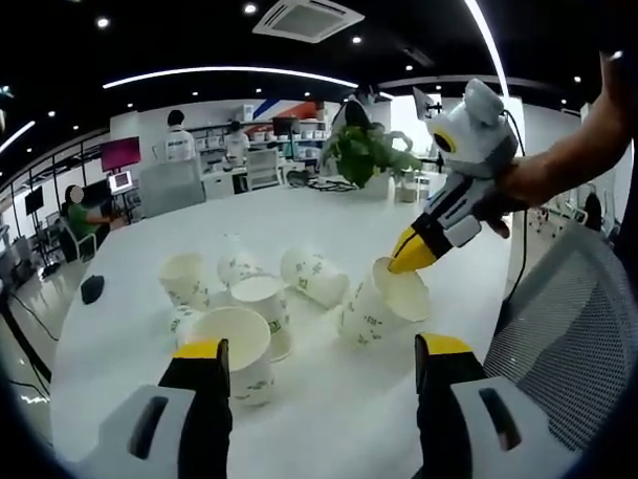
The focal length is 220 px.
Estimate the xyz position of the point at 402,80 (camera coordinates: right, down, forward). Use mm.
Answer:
(2146, -4068, 4294)

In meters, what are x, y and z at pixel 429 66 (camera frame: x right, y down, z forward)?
(2.474, -3.874, 3.371)

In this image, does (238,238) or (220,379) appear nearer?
(220,379)

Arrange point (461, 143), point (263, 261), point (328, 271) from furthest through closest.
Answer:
point (263, 261) → point (328, 271) → point (461, 143)

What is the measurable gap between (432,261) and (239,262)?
0.25 m

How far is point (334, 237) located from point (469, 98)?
1.424 ft

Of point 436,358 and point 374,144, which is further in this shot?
point 374,144

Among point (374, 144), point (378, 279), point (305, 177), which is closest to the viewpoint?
point (378, 279)

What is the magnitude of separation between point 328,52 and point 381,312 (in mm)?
4875

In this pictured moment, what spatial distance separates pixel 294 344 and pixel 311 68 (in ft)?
17.64

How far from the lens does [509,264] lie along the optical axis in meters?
0.34

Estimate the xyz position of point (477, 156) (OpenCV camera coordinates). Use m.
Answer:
(0.129, -0.067, 0.138)

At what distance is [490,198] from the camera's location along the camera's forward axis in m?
0.14

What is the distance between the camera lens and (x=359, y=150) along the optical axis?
2.471ft

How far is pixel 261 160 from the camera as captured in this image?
9.780 ft

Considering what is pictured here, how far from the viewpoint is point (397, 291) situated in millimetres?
199

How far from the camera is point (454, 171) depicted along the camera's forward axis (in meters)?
0.20

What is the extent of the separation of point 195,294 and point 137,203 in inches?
179.81

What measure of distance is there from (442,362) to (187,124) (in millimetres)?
5708

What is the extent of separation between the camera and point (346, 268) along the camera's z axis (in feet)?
1.30

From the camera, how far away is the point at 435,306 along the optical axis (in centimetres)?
28.0

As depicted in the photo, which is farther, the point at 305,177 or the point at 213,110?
the point at 213,110

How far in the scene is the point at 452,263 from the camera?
38.2 cm
